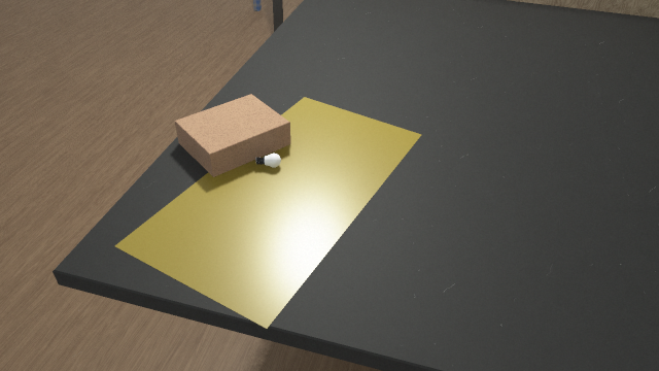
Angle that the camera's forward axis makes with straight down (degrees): 51
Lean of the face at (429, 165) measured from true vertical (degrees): 90
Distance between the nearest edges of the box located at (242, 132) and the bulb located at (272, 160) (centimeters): 1.1
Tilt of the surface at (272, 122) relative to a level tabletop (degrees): 1
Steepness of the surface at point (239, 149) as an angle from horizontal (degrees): 90
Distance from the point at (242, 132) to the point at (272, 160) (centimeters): 6.7
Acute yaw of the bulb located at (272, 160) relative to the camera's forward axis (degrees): 84
